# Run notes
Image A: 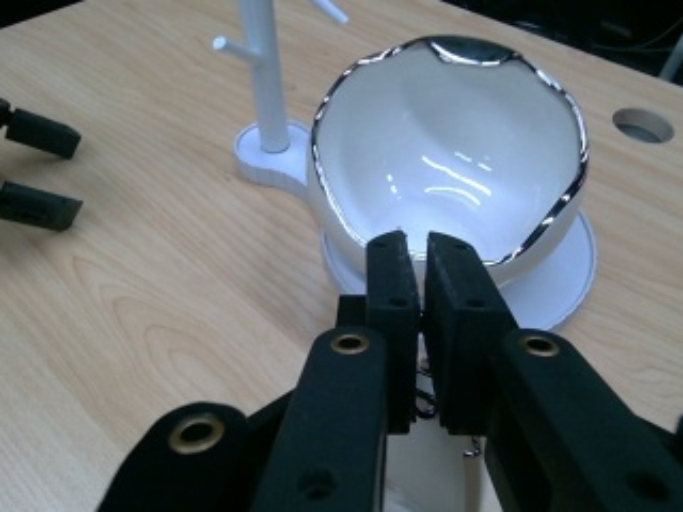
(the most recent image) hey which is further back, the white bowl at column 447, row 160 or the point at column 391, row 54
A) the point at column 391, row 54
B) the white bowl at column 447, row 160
B
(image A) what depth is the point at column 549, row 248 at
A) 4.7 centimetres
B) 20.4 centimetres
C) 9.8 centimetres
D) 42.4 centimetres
B
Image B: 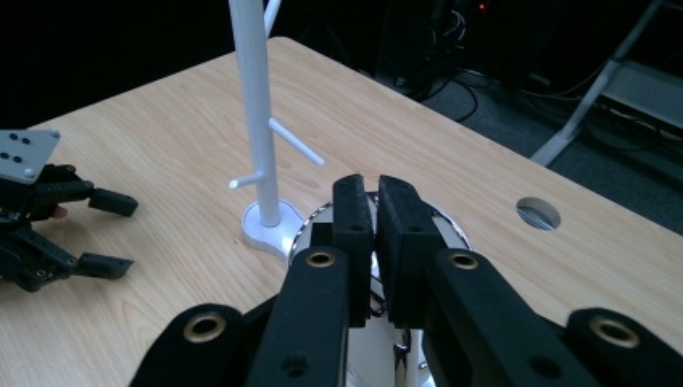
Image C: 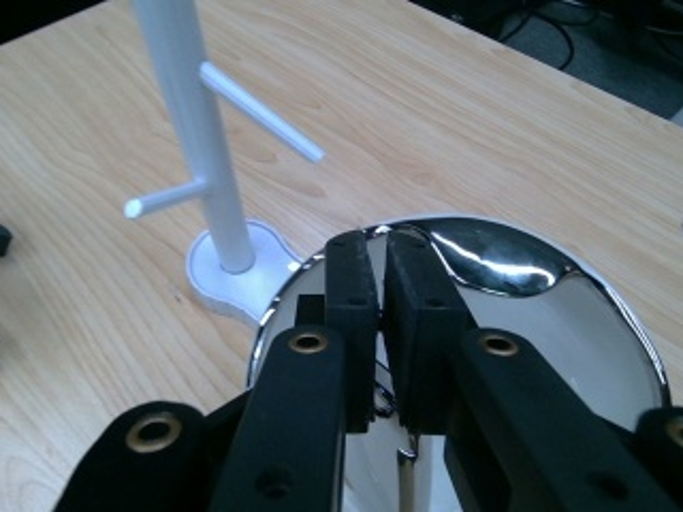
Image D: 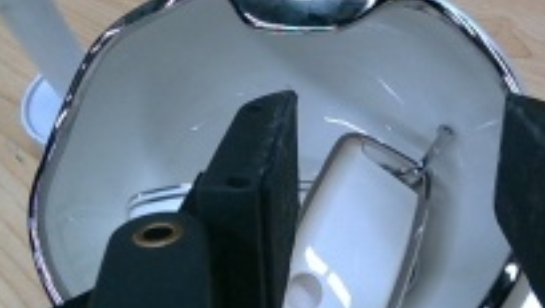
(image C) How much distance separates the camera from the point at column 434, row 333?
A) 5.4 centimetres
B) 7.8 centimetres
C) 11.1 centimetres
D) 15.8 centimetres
B
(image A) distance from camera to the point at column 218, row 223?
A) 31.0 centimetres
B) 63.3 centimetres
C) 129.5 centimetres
A
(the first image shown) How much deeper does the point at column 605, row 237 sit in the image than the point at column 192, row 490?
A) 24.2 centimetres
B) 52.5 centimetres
A
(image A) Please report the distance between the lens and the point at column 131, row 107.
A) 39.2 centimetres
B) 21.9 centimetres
A
